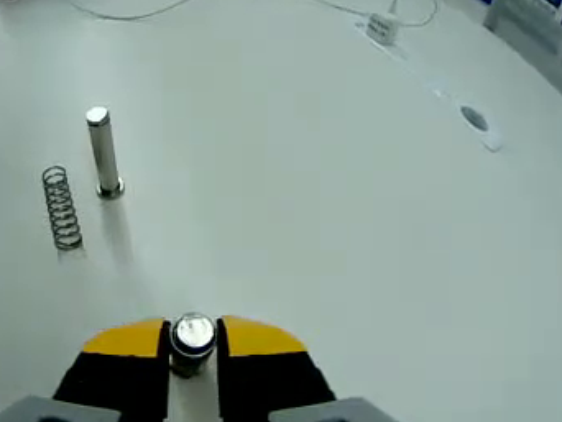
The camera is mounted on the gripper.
Question: which one closer to camera, the pin at (x=193, y=332) or pixel (x=334, y=146)? Answer in JSON.
Answer: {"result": "pin at (x=193, y=332)"}

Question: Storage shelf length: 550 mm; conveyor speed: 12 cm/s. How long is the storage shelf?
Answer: 550 mm

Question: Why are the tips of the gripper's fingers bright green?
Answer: They aren't green; the fingers are yellow and black.

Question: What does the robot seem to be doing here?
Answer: Handling small metal parts

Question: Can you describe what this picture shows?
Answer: A gripper with black and yellow fingers is around a shiny metal cylindrical part over a pale surface, with a coil spring and a metal pin standing nearby and some white cables and a white device farther back.

Question: Could you estimate how far pixel (x=138, y=36) is from the camera? Answer in cm. Answer in JSON.
Answer: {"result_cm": 30.0}

